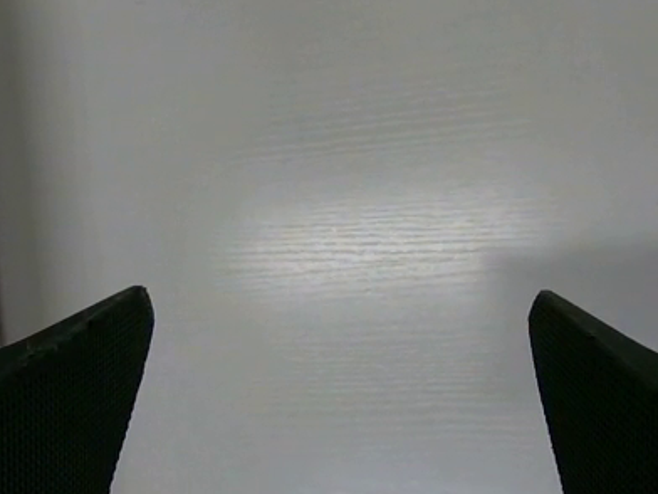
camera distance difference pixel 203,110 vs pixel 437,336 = 2 inches
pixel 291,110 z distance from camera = 14 inches
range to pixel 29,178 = 17 inches
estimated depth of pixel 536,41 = 12 inches
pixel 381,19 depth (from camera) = 13 inches
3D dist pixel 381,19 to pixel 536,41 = 3 inches
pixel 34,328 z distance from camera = 17 inches
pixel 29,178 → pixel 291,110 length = 8 inches
